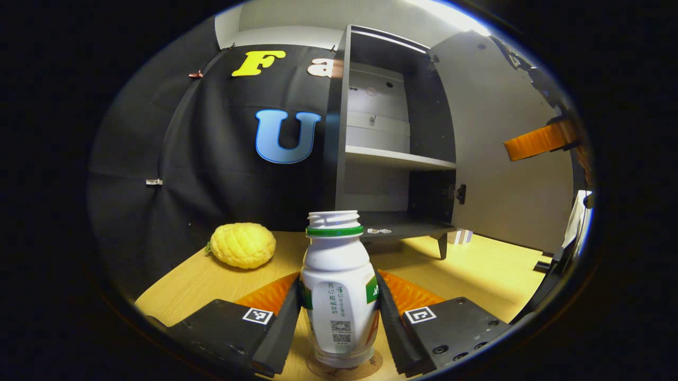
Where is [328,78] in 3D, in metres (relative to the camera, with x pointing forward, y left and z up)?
(0.760, 0.050, 0.738)

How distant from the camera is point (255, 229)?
0.404 metres

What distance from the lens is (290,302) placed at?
82mm

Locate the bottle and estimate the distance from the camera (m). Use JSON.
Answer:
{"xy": [338, 296], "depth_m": 0.086}

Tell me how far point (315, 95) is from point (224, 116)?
484 mm

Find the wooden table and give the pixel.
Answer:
(476, 270)

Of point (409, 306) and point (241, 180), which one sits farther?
point (241, 180)

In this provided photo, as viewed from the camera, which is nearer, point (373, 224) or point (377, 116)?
point (373, 224)

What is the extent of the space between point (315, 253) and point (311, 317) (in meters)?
0.057

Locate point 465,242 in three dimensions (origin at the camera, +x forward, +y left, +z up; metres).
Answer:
(0.566, -0.574, -0.250)

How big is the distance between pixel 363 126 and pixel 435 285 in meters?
0.654

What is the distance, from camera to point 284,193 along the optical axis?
2.492 ft

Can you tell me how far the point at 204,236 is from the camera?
66.6cm

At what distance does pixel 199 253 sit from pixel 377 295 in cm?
56.3

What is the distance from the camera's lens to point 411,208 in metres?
0.640

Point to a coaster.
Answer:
(342, 368)

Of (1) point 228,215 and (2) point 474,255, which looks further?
(1) point 228,215

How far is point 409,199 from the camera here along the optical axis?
2.166 ft

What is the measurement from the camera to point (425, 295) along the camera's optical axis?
0.261 ft

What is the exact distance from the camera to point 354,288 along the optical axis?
8.8 centimetres
